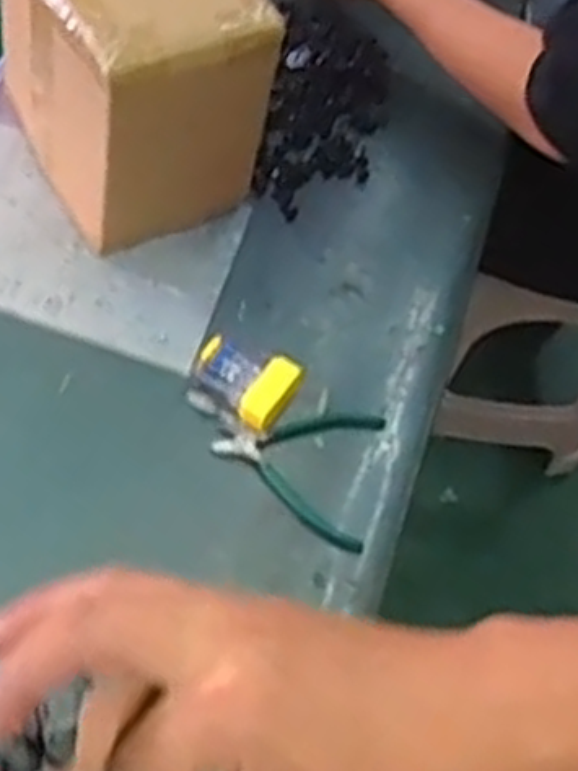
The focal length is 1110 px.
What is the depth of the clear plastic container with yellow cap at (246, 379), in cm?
97.9
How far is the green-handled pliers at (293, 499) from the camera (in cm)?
94.6
